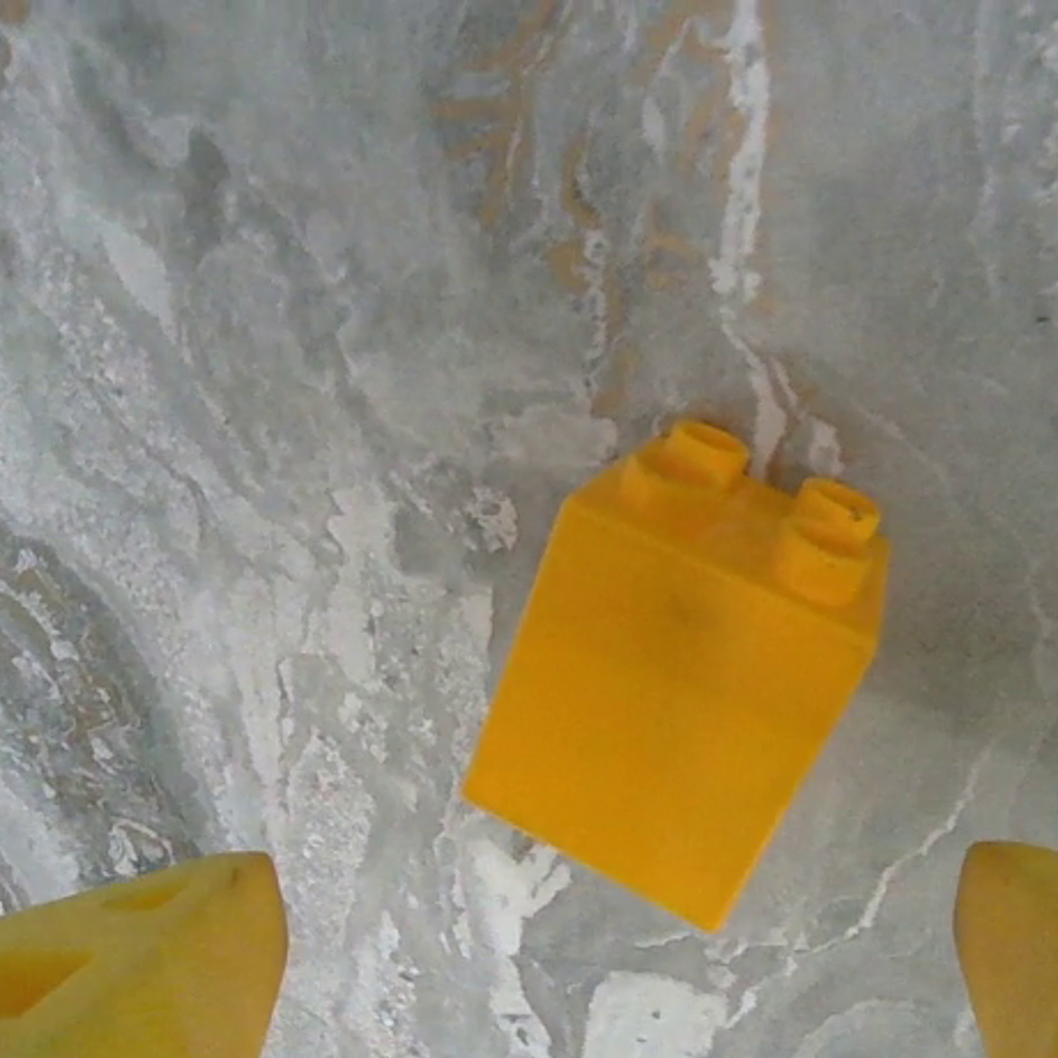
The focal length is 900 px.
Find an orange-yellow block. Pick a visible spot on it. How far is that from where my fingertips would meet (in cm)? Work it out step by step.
Where the fingertips would meet: pixel (622, 893), depth ~ 9.3 cm
Orange-yellow block: pixel (693, 649), depth ~ 8.8 cm
Ahead = object depth - fingertip depth = 8.8 - 9.3 = -0.5 cm
Right of the fingertips ~ 0.7 cm
Down from the fingertips ~ -2.6 cm
Distance = sqrt(ahead**2 + right**2 + down**2) = sqrt((-0.5)**2 + 0.7**2 + (-2.6)**2) = 2.7 cm
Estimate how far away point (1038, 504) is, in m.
0.101
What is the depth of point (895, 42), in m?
0.091
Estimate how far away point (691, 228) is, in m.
0.104
